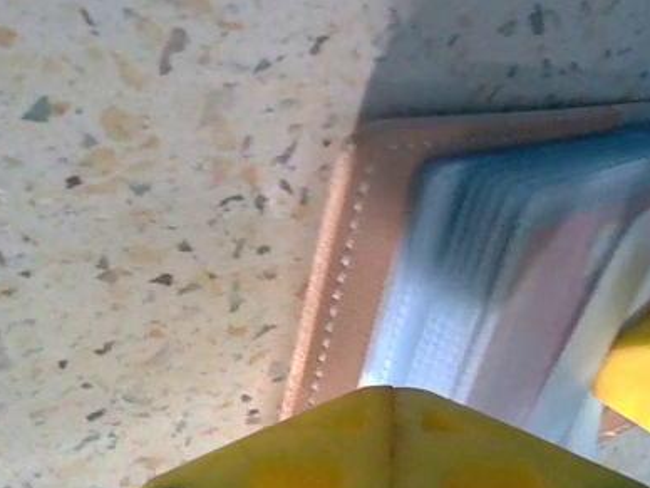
Question: I need the actual distance from the spot at pixel (397, 17) to the spot at pixel (203, 113), not the on-screen one. I need it in millimeters. Return JSON.
Answer: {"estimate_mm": 27}

Question: Checking: how far is the spot at pixel (203, 113) from my camera right now in millimeters? Return JSON.
Answer: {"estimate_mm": 73}

Question: Under 120mm from the camera, the spot at pixel (397, 17)? Return JSON.
Answer: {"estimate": true}

